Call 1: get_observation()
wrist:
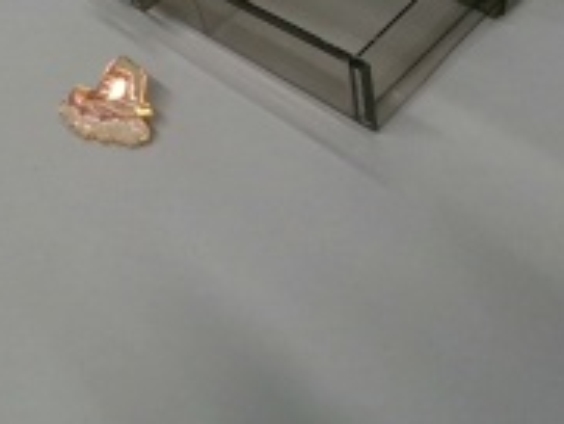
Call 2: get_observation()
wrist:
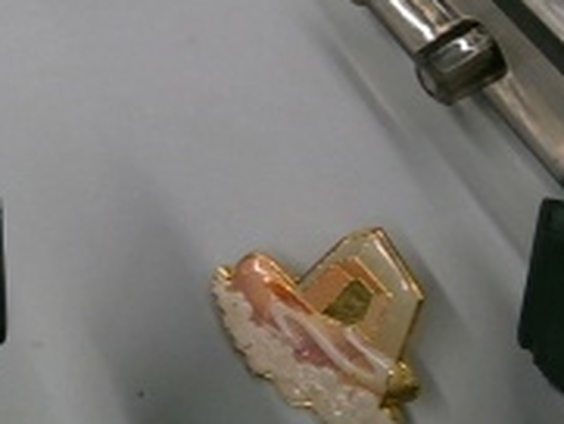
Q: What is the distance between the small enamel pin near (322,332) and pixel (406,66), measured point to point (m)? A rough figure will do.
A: 0.06
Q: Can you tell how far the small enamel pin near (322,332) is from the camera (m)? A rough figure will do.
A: 0.11
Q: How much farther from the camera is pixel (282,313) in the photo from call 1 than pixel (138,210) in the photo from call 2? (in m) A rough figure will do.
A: 0.06
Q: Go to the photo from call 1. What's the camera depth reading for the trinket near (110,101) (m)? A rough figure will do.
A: 0.23
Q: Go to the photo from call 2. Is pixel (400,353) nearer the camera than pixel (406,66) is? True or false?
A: True.
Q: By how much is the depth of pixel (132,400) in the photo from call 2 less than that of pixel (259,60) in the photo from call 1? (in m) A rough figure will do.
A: 0.12
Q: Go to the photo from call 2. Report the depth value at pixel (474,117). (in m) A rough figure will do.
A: 0.13
